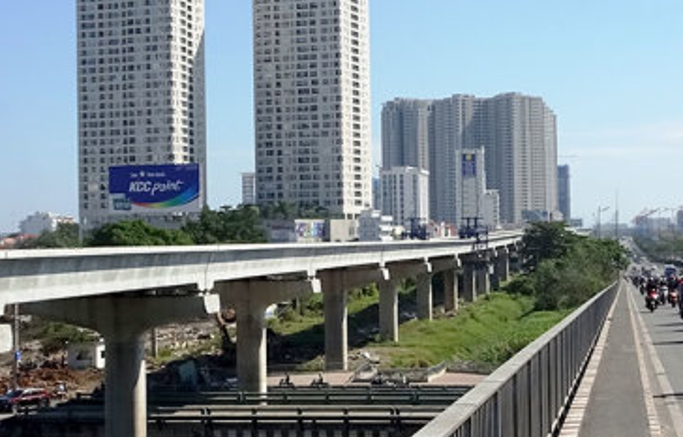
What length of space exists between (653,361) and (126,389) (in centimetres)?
1638

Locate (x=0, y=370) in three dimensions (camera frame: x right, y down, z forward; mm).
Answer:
(-21775, 9725, 74526)

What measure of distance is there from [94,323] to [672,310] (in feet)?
125

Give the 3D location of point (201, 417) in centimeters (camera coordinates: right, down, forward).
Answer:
(-494, 704, 4151)

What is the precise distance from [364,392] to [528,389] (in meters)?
34.9

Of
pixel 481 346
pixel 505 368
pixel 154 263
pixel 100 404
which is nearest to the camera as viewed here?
pixel 505 368

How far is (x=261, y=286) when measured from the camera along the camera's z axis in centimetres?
5345

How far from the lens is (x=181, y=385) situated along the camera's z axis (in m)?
55.2

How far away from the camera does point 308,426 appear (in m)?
40.4

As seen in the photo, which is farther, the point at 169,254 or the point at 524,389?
the point at 169,254

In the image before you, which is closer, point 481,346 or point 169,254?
point 169,254

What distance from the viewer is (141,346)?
38532 millimetres

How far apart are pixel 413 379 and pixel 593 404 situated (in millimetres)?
40512

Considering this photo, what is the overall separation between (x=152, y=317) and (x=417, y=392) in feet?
36.0

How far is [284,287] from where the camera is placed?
5405 cm

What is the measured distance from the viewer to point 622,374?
83.1ft

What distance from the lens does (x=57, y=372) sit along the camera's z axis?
2714 inches

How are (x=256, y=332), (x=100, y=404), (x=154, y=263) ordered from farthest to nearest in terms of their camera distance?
(x=256, y=332) → (x=100, y=404) → (x=154, y=263)

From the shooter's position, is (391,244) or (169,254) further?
(391,244)

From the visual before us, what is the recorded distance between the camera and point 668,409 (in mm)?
20514

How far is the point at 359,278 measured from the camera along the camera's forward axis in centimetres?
7064

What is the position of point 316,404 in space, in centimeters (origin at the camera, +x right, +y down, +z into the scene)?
(-99, 724, 4594)

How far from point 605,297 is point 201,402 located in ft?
53.0
